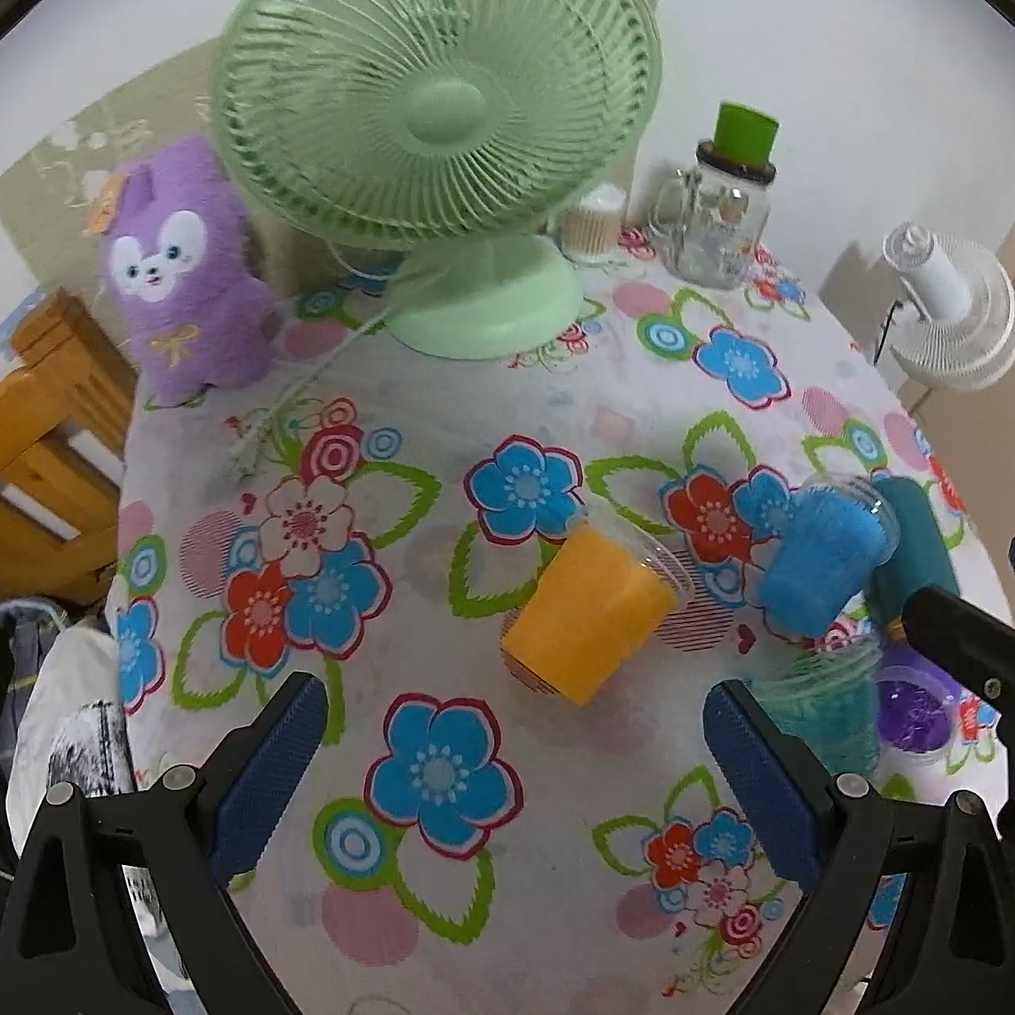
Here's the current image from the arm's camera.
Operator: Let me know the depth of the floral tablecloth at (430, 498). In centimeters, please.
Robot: 30.8 cm
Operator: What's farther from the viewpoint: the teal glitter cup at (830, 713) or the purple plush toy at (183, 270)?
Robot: the purple plush toy
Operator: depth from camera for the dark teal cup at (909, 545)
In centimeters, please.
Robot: 23.8 cm
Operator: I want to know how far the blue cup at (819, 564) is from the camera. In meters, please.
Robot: 0.230 m
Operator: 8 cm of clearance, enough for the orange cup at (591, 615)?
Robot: yes
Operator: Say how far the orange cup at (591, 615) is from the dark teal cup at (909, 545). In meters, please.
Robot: 0.228 m
